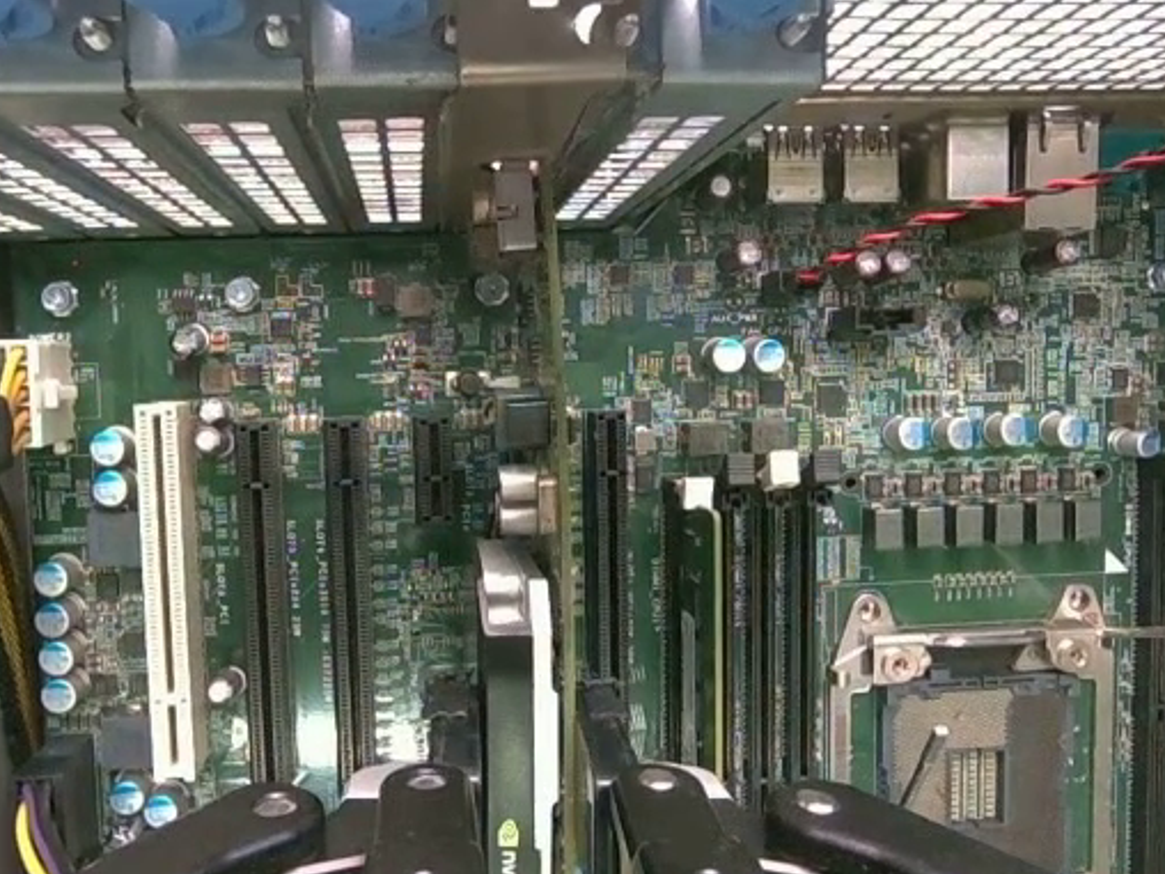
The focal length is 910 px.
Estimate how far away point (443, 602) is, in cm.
21.9
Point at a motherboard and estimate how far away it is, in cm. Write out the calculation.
Pixel: (847, 510)
Edges: (28, 476), (1137, 534)
Apparent size = sqrt((1137 - 28)^2 + (534 - 476)^2) = 1111 px
Real size: about 27.6 cm
Depth = focal length * real size / apparent size = 910 * 27.6 / 1111 = 22.6 cm
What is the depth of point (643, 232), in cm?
21.8
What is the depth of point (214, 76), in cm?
10.4
